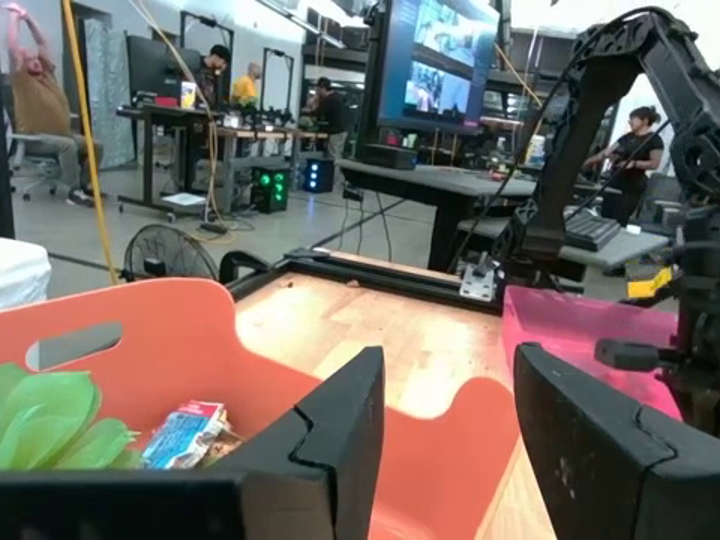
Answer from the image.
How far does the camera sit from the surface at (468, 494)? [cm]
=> 29.7 centimetres
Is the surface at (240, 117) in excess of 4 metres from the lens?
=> Yes
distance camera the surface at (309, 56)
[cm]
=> 564.7 centimetres
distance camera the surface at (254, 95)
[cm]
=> 506.0 centimetres
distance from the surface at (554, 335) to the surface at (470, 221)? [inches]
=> 19.0 inches
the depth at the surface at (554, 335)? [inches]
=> 26.7 inches
